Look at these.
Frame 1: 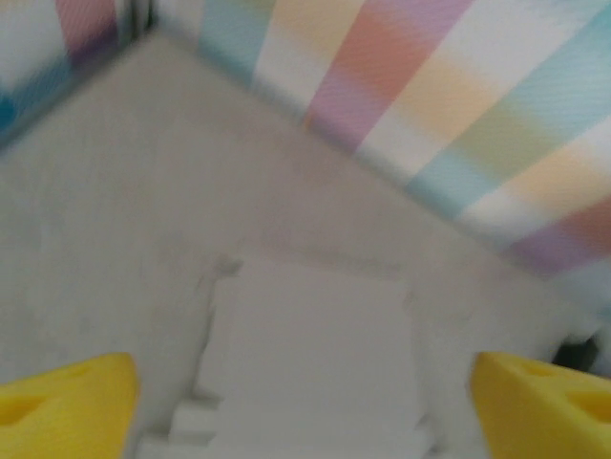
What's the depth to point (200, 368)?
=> approximately 34.5cm
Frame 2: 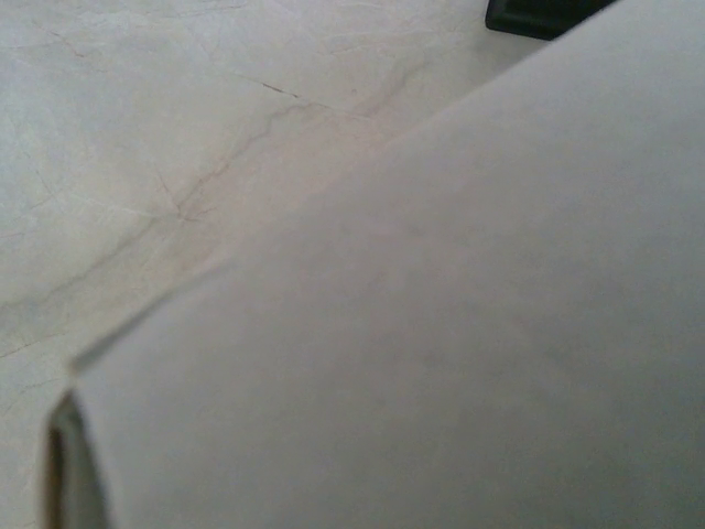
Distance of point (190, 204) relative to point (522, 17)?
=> approximately 16.3cm
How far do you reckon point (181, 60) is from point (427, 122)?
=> approximately 11.4cm
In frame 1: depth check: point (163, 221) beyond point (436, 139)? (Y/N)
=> N
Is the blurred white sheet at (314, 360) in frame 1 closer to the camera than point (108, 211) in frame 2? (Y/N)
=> N
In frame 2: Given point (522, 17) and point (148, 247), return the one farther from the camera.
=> point (522, 17)
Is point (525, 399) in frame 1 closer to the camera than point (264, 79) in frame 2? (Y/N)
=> Y
